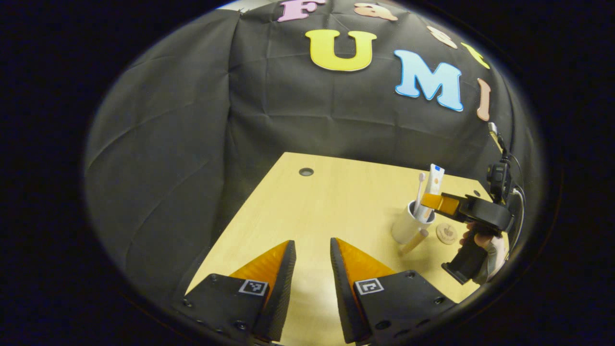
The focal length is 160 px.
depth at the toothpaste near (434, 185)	0.260 metres
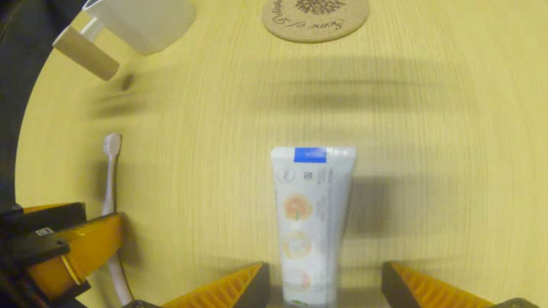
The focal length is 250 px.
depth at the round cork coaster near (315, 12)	0.177 metres
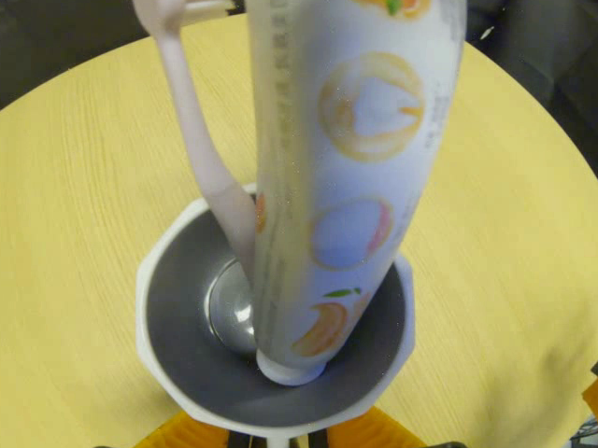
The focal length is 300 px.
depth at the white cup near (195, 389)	0.086 metres
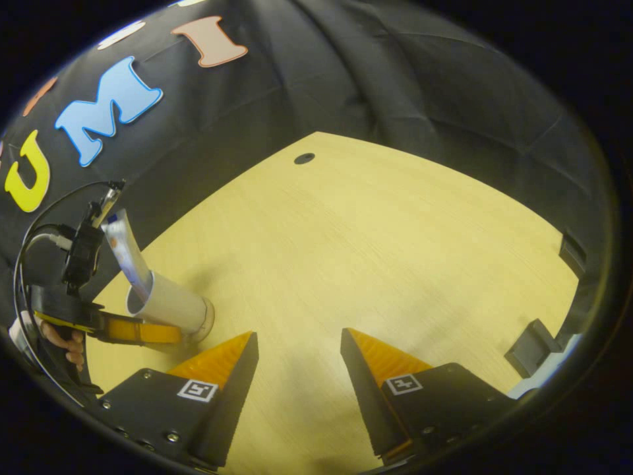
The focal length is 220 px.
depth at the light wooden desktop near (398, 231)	0.264 metres
